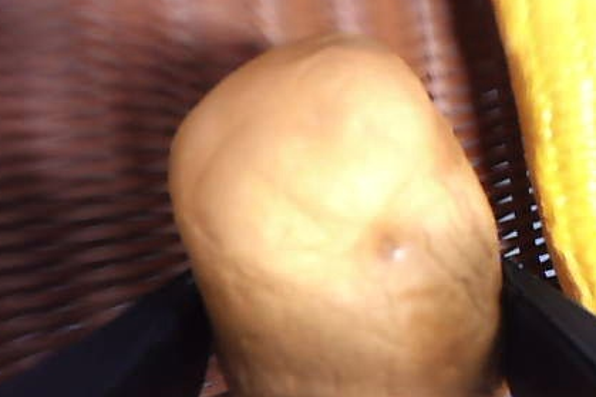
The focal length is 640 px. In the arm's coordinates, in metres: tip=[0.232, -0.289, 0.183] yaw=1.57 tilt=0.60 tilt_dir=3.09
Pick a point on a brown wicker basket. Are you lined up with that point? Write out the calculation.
Brown wicker basket: at (68, 12)
Going straight down, the gripper lands at: (353, 279)
Error right in the picture ≈ -0.074 m
Error up in the picture ≈ 0.071 m
Picture right, in the arm's axes = (cos(yaw), sin(yaw)) = (cos(1.57), sin(1.57)) = (0.001, 1.000)
Picture up, in the arm's axes = (-sin(yaw), cos(yaw)) = (-1.000, 0.001)
Move = error right * picture right + error up * picture up = -0.074 * (0.001, 1.000) + 0.071 * (-1.000, 0.001) = (-0.071, -0.074) m
Target = tip + move = (0.232, -0.289) + (-0.071, -0.074) = (0.161, -0.363) m
Distance to move = sqrt((-0.071)^2 + (-0.074)^2) = 0.103 m
Lined up (within 0.02 m)? 0.103 >= 0.02, so no
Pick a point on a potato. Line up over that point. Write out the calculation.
Potato: at (334, 218)
Going straight down, the gripper lands at: (353, 279)
Error right in the picture ≈ -0.004 m
Error up in the picture ≈ 0.007 m
Picture right, in the arm's axes = (cos(yaw), sin(yaw)) = (cos(1.57), sin(1.57)) = (0.001, 1.000)
Picture up, in the arm's axes = (-sin(yaw), cos(yaw)) = (-1.000, 0.001)
Move = error right * picture right + error up * picture up = -0.004 * (0.001, 1.000) + 0.007 * (-1.000, 0.001) = (-0.007, -0.004) m
Target = tip + move = (0.232, -0.289) + (-0.007, -0.004) = (0.225, -0.293) m
Distance to move = sqrt((-0.007)^2 + (-0.004)^2) = 0.008 m
Lined up to begin with (within 0.02 m)? 0.008 < 0.02, so yes
